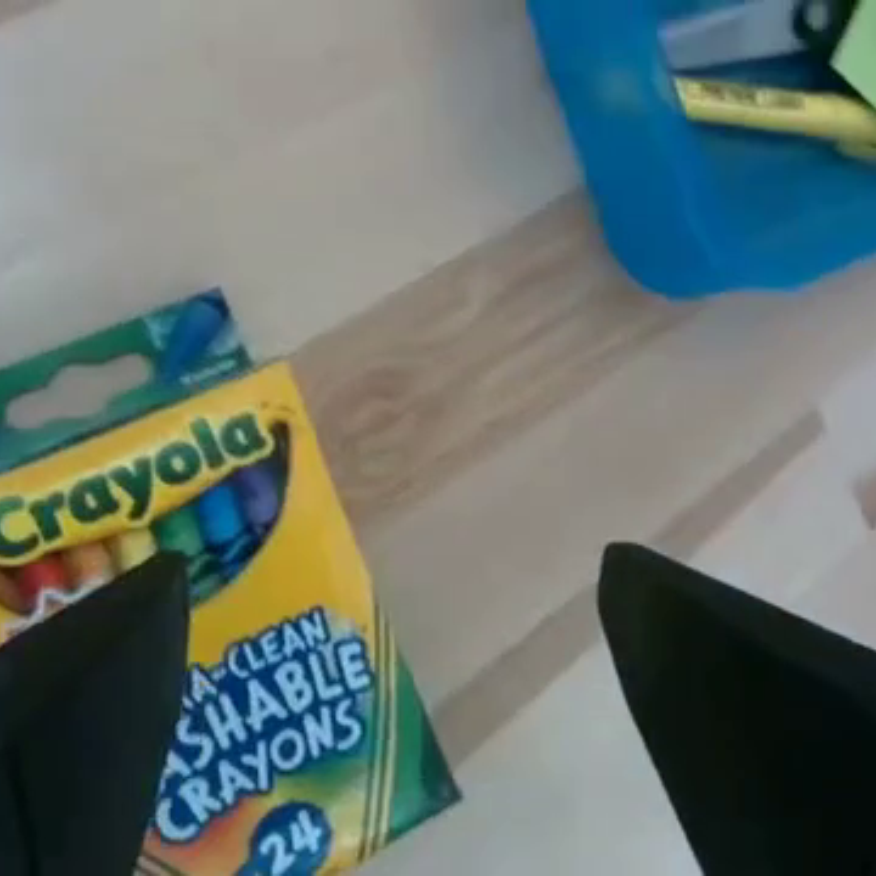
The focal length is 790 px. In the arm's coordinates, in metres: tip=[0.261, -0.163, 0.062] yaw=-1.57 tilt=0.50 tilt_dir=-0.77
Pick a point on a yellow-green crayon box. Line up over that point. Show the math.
Yellow-green crayon box: at (239, 653)
Spot straight below the gripper: (293, 546)
Gap right in the image ≈ -0.011 m
Gap up in the image ≈ -0.020 m
Image right, in the arm's axes = (cos(yaw), sin(yaw)) = (cos(-1.57), sin(-1.57)) = (0.001, -1.000)
Image up, in the arm's axes = (-sin(yaw), cos(yaw)) = (1.000, 0.001)
Move = gap right × image right + gap up × image up = -0.011 × (0.001, -1.000) + (-0.020) × (1.000, 0.001) = (-0.020, 0.011) m
Goal = tip + move = (0.261, -0.163) + (-0.020, 0.011) = (0.241, -0.152) m
Length of the move = √((-0.020)² + 0.011²) = 0.023 m
Lined up to begin with (within 0.02 m)? 0.023 ≥ 0.02, so no
